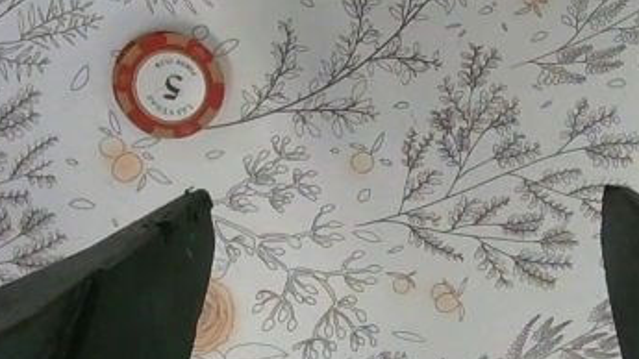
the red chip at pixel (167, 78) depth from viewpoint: 27.2 cm
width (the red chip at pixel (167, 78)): 4.1 cm
